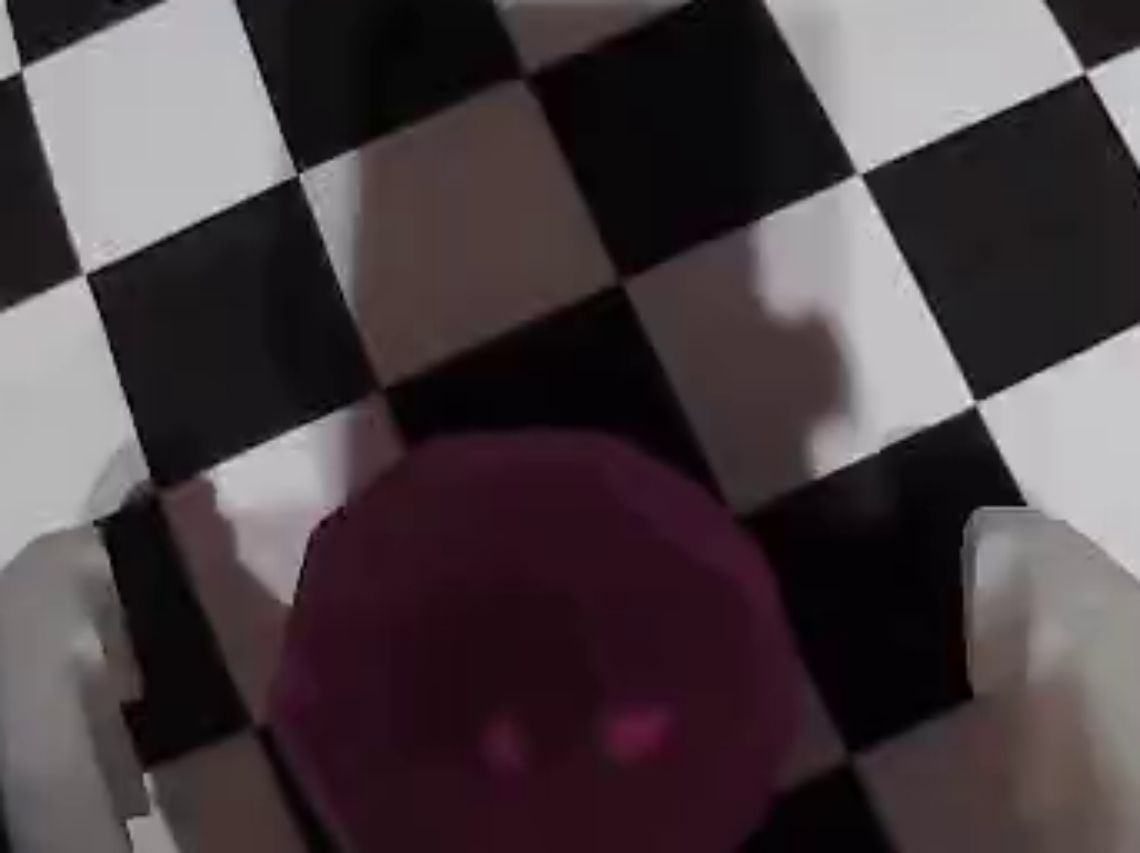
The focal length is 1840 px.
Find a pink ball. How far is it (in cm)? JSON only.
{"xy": [535, 691], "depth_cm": 10.5}
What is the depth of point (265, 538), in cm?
13.6
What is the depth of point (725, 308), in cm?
14.1
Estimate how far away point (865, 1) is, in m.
0.148
